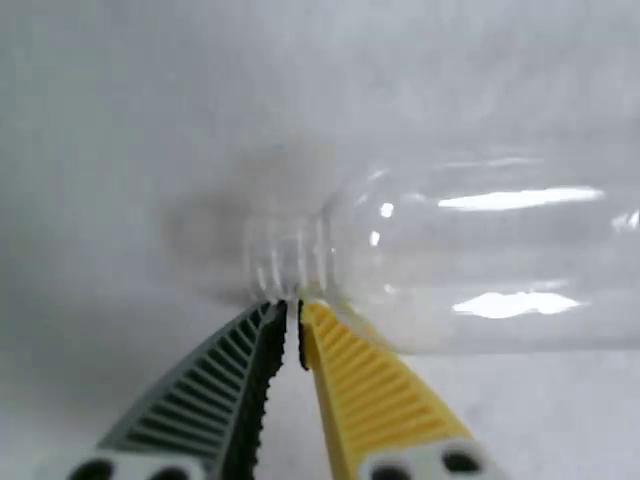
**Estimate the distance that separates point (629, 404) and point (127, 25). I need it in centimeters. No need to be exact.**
Straight line: 18 centimeters.

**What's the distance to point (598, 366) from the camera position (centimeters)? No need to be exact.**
I'd say 14 centimeters.

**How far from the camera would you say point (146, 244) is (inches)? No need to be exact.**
Looks like 5 inches.

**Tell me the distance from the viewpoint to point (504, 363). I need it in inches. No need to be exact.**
Point (504, 363) sits about 6 inches away.

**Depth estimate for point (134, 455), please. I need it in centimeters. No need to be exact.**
It's 7 centimeters away.

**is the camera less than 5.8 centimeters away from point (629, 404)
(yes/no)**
No.

